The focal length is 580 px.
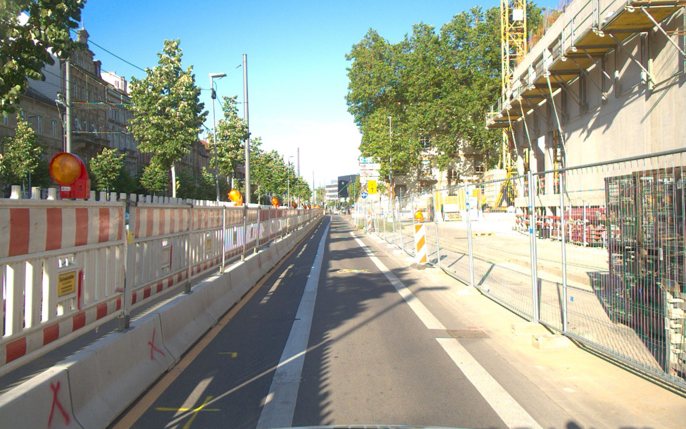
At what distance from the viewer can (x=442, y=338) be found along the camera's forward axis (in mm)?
7197

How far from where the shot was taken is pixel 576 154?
29.1 m

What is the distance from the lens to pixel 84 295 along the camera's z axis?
3.97 meters

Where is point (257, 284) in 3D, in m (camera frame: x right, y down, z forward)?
(-1.87, 1.43, 11.81)

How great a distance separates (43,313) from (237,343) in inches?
141

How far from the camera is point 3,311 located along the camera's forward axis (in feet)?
9.87

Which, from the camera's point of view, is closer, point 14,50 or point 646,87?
point 14,50

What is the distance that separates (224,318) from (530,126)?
3225 centimetres

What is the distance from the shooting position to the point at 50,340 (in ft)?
11.6

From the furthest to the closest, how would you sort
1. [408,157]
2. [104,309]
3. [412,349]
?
1. [408,157]
2. [412,349]
3. [104,309]

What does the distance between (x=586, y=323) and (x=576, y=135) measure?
23.2m

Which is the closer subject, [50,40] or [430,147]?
[50,40]

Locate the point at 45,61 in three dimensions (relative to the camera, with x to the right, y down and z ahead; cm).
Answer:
(-439, -207, 838)

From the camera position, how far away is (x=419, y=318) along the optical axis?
842 cm

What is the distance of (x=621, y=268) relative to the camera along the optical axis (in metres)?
7.71

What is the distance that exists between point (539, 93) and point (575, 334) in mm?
28442

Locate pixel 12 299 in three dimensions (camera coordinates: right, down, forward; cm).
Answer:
(-179, 45, 308)

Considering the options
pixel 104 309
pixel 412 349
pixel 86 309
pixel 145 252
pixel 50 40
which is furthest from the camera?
pixel 50 40

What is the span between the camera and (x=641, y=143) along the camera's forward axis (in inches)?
837

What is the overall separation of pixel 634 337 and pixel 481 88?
62892 millimetres

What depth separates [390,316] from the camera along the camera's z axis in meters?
8.69

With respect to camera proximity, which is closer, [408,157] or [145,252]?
[145,252]

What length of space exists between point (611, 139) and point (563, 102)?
6.87 meters
